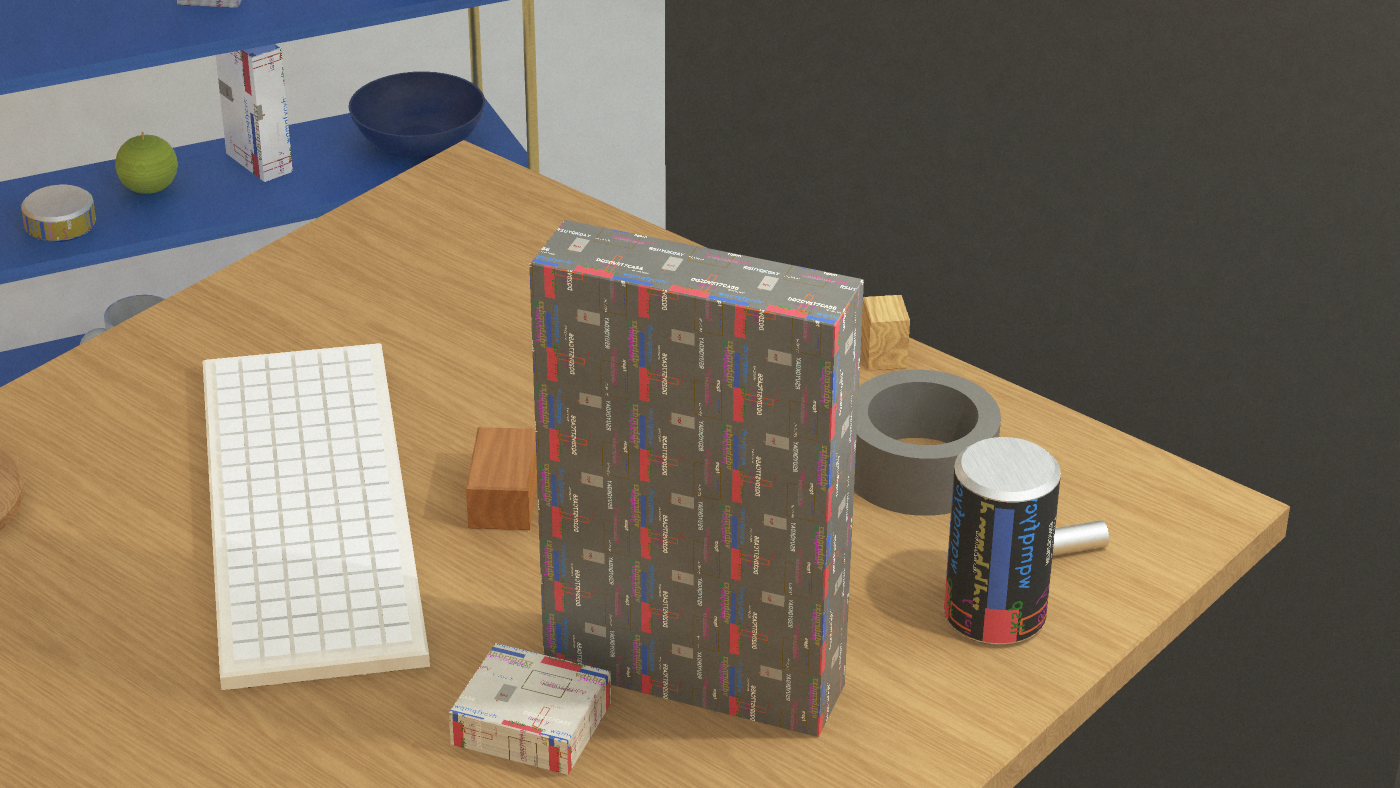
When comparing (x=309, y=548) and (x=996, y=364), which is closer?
(x=309, y=548)

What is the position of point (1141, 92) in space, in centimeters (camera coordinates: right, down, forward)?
(34.7, -23.7, 211.9)

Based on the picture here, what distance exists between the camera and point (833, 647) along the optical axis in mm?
1635

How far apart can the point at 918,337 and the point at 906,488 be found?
594 mm

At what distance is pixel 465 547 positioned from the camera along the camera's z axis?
1801 millimetres

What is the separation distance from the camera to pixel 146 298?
338.3 cm

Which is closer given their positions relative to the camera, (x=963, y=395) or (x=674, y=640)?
(x=674, y=640)

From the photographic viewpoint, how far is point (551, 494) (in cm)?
161.7

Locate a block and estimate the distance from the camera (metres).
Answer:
(502, 479), 1.805 metres

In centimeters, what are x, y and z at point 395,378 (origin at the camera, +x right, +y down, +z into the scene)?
(-22.2, -1.1, 196.5)

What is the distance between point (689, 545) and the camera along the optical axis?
160.0 cm

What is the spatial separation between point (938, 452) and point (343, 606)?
1.345 ft

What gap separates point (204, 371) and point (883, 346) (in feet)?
1.617

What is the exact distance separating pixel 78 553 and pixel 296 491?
149mm

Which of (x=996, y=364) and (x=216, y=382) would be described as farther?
(x=996, y=364)

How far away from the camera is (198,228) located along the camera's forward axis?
325.7 centimetres

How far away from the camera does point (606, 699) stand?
1660 mm

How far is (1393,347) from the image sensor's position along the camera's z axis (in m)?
2.068
